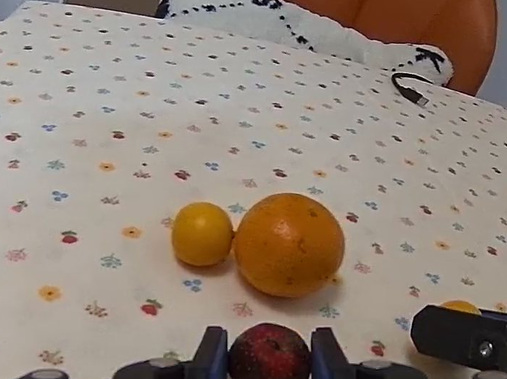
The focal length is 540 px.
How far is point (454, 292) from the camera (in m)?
0.251
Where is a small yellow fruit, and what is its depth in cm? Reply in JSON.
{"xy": [200, 231], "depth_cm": 20.4}
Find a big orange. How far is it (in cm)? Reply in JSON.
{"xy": [288, 241], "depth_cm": 19.5}
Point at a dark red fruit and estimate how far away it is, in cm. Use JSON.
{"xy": [268, 361], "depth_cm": 14.5}
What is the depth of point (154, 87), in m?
0.333
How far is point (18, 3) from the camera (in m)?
1.268
